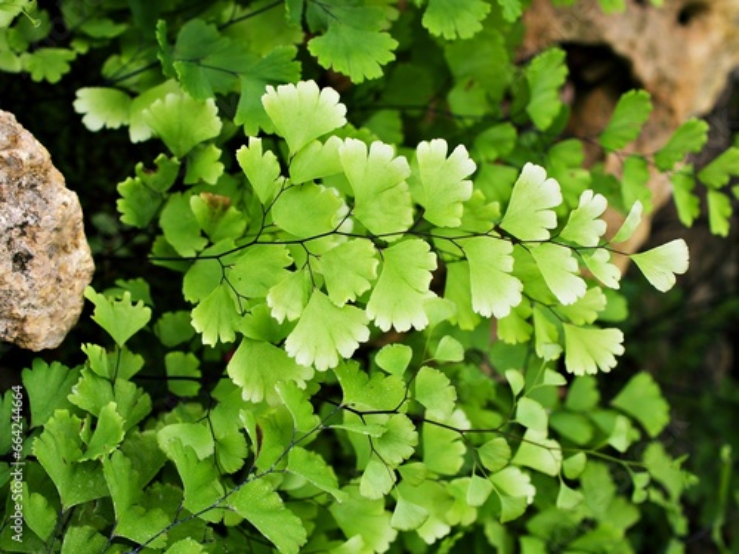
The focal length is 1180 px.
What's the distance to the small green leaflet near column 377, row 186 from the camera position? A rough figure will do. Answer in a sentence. Relative to the camera, the small green leaflet near column 377, row 186 sits at a depth of 23 cm.
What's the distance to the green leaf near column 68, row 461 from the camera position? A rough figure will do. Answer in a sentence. Relative to the camera, the green leaf near column 68, row 461 sits at a depth of 23 cm.
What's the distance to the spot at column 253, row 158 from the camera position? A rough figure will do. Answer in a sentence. Relative to the camera, the spot at column 253, row 158 sits at a depth of 23 cm.
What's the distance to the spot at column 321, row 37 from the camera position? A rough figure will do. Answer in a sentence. Relative to the camera, the spot at column 321, row 37 sits at a depth of 25 cm.
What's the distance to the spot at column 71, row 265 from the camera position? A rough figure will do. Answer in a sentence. Relative to the camera, the spot at column 71, row 265 sits at a depth of 24 cm.
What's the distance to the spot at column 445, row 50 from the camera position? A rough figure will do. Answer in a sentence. Relative to the camera, the spot at column 445, row 50 sits at a depth of 29 cm.
